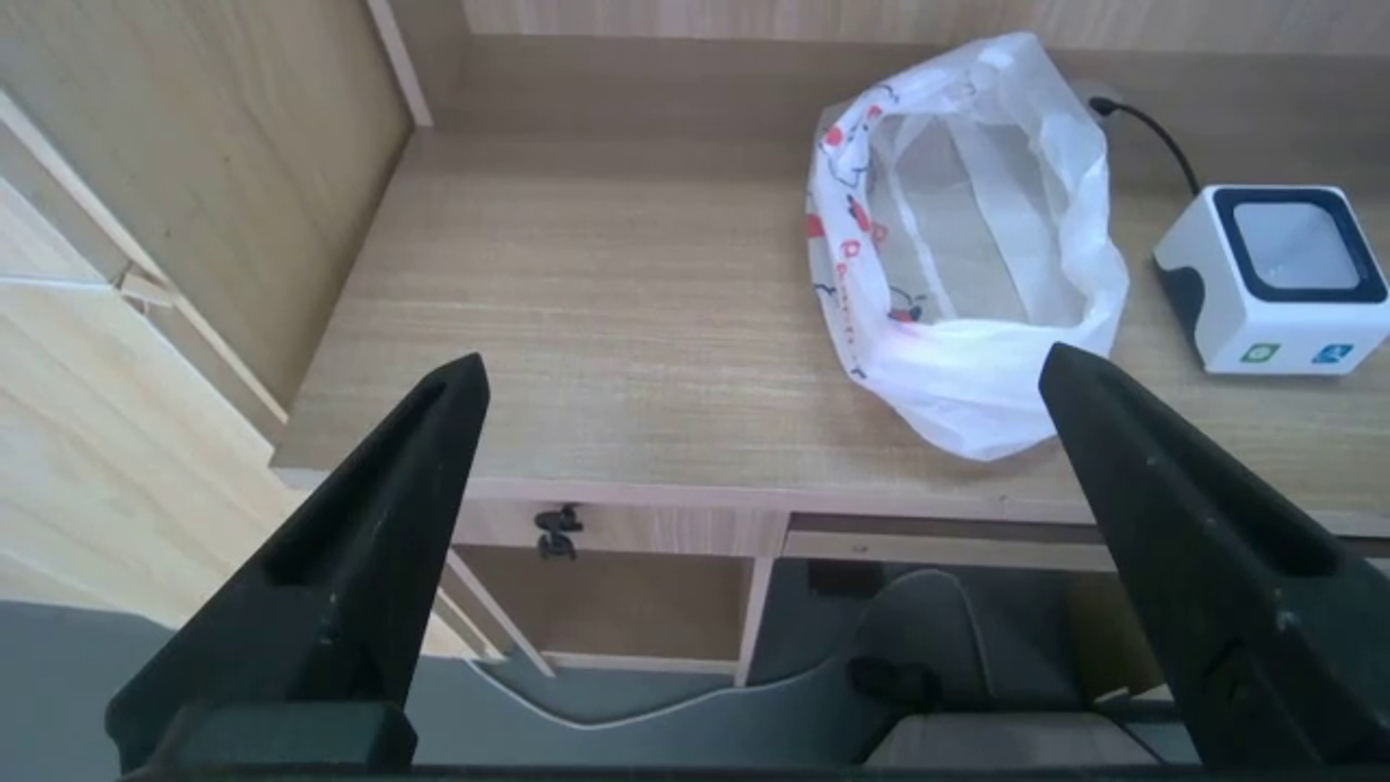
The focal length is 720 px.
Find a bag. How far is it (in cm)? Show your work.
Position in the image: (967, 263)
Edge pixels: (812, 278), (1106, 229)
Size in the image = sqrt((1106 - 812)^2 + (278 - 229)^2) = 298 px
True size: about 20.9 cm
Distance = focal length * true size / size in the image = 720 * 20.9 / 298 = 50.5 cm
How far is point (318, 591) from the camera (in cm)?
7.9
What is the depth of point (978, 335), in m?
0.37
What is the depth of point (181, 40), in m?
0.38
